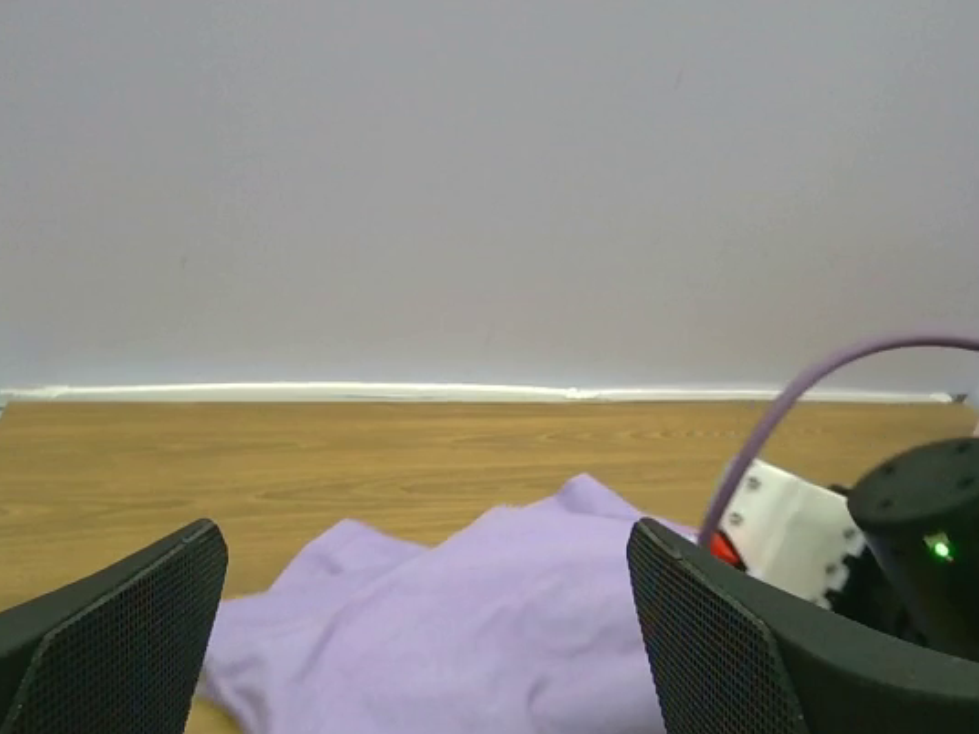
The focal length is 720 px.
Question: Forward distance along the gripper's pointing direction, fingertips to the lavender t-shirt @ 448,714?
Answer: about 7.9 centimeters

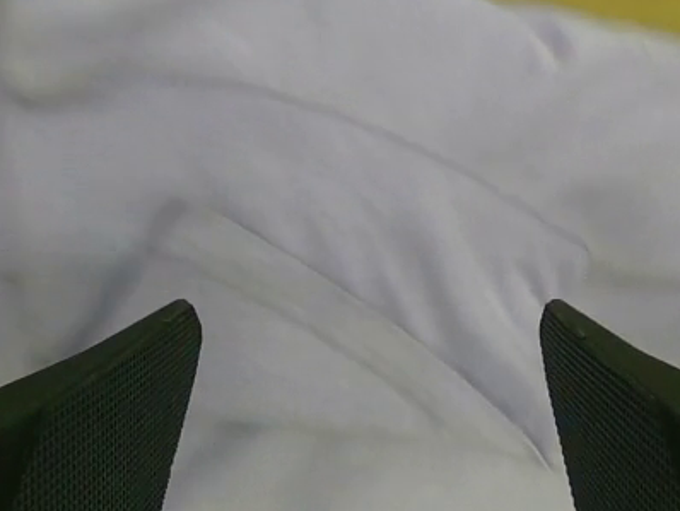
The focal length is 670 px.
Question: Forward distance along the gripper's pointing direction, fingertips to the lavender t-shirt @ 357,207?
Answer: about 8.6 centimeters

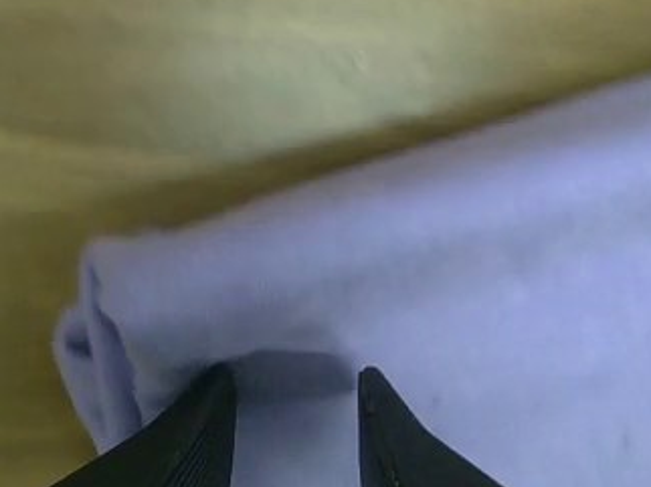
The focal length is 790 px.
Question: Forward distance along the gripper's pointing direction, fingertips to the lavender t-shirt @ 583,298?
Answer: about 2.9 centimeters

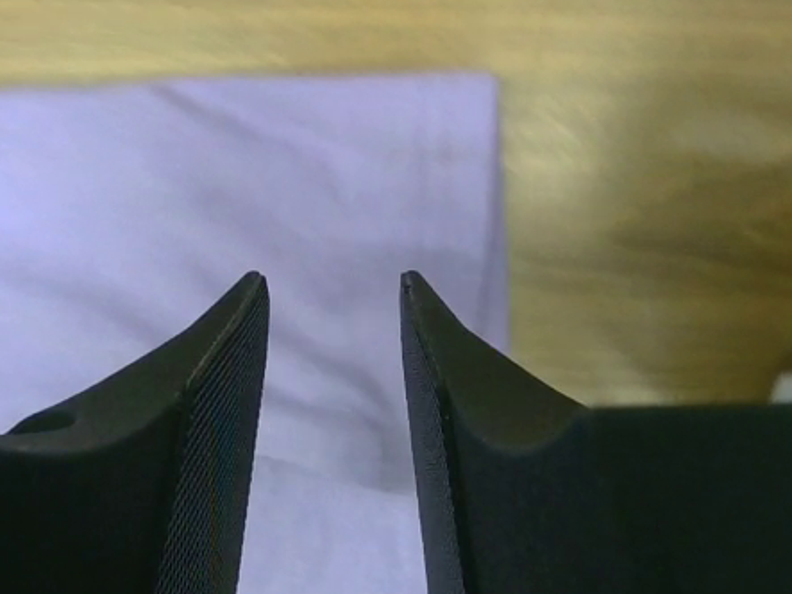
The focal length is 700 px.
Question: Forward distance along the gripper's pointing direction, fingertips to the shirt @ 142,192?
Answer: about 5.5 centimeters

